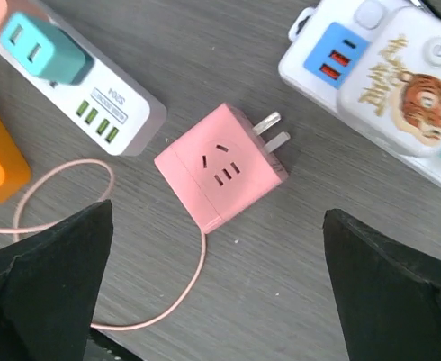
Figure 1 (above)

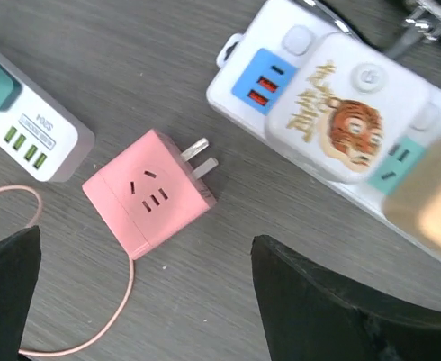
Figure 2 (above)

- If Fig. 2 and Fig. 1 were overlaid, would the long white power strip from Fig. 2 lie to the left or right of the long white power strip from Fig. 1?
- Left
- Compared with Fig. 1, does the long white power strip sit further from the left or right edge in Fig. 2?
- Right
